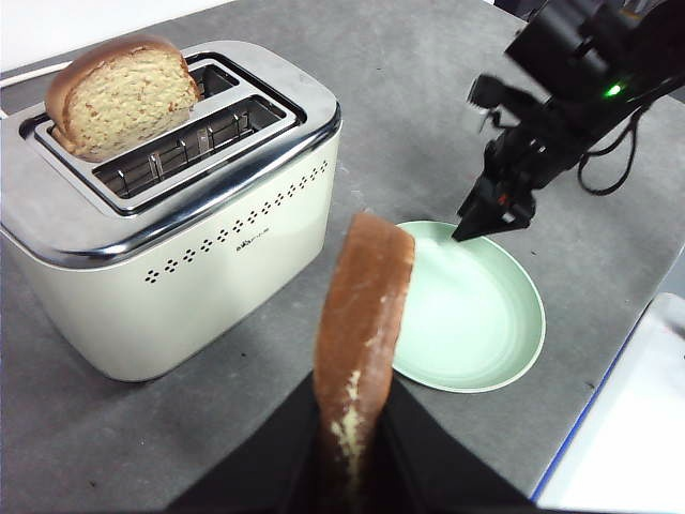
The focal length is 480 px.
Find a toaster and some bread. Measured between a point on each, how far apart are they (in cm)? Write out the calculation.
Toaster: pixel (146, 248), depth ≈ 29.1 cm
Bread: pixel (130, 90), depth ≈ 33.7 cm
Difference across the image ≈ 11.4 cm
Depth difference = 33.7 − 29.1 = 4.6 cm
Straight-line distance = √(difference across the image² + depth difference²) = √(11.4² + 4.6²) = 12.3 cm
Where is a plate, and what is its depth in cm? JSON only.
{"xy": [472, 332], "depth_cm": 49.2}
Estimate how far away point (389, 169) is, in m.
0.636
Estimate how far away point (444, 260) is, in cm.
54.6
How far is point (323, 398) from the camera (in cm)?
9.4
